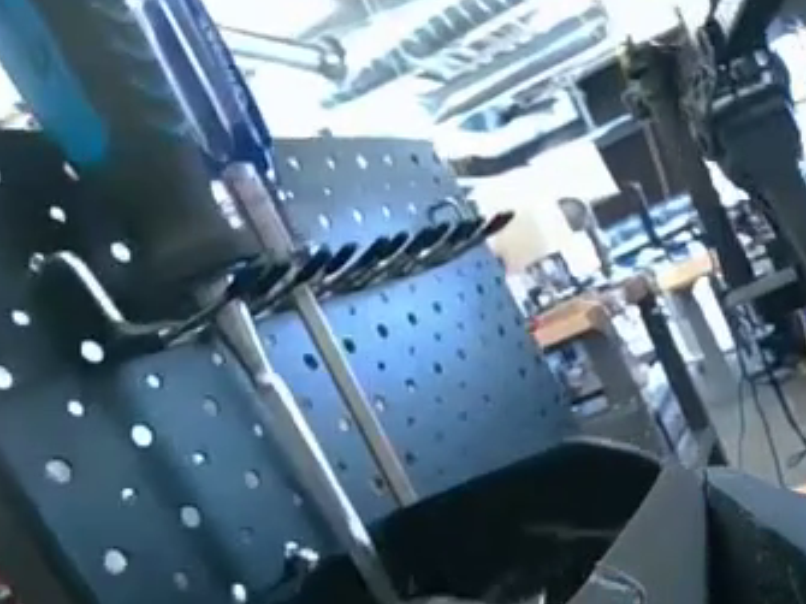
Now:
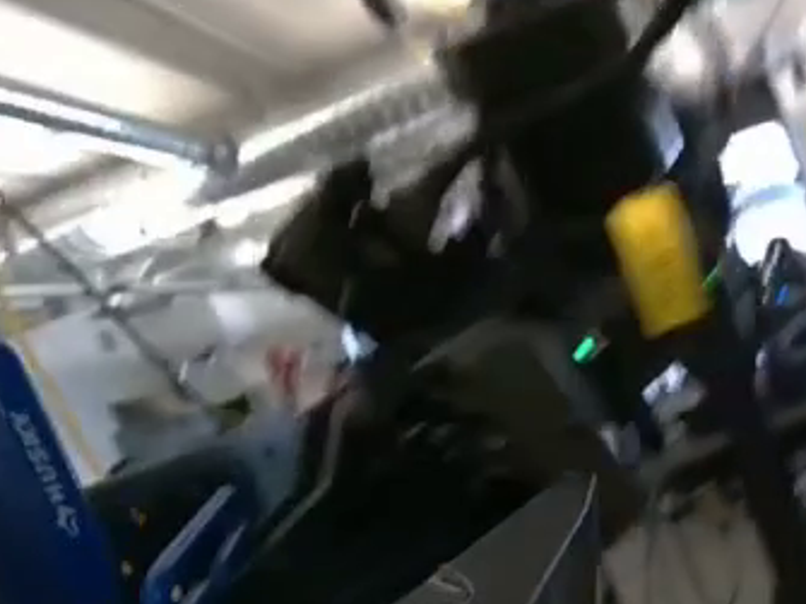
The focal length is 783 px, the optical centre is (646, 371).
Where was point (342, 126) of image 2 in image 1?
[443, 22]
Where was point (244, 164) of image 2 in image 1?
[352, 71]
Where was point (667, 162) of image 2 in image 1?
moved
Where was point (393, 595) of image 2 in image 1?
moved
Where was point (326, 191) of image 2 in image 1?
moved
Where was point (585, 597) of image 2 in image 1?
on the gripper
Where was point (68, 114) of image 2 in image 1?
hidden
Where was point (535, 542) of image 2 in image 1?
on the gripper
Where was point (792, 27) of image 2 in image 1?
out of view
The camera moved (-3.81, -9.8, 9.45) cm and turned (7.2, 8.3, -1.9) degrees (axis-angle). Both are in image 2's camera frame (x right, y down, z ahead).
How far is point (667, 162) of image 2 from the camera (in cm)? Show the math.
Match in image 1: it moved, so can't triangulate
Depth by eye ≈ 24.2 cm
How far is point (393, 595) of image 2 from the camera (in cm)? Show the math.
Match in image 1: it moved, so can't triangulate
Depth by eye ≈ 19.7 cm
